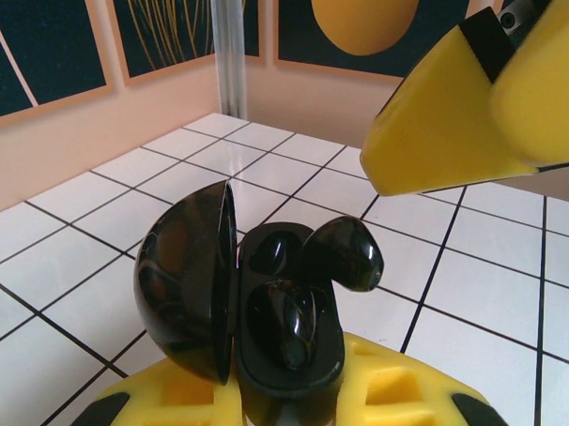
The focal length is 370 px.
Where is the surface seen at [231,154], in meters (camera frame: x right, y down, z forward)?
(-0.088, -0.096, 0.613)

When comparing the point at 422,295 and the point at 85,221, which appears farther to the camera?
the point at 85,221

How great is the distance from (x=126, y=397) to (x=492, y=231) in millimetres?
480

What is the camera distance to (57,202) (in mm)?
486

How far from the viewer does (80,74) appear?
1.664 feet

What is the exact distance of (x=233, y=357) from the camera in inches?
2.70

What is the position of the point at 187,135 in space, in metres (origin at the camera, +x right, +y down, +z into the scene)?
(-0.176, -0.140, 0.671)

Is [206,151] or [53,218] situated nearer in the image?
[53,218]

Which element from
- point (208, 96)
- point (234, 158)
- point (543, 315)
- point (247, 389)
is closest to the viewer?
point (247, 389)

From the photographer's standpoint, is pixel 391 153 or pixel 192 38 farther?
pixel 192 38

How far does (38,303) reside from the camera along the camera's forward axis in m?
0.34

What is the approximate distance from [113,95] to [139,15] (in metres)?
0.13

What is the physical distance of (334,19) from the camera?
62.3 cm

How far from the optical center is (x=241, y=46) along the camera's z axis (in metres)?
0.73

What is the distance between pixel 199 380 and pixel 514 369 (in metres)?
0.32

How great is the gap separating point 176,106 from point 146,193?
0.24 m

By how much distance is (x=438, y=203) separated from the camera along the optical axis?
50.2 cm

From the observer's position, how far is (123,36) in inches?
21.53

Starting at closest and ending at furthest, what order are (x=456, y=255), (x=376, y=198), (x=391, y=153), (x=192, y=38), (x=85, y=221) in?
1. (x=391, y=153)
2. (x=456, y=255)
3. (x=85, y=221)
4. (x=376, y=198)
5. (x=192, y=38)

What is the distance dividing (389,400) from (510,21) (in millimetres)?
148

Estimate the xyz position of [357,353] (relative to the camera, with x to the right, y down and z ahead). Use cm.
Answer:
(1.5, 3.0, 7.8)

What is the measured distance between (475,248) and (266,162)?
1.050 ft

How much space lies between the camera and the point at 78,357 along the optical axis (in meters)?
0.30
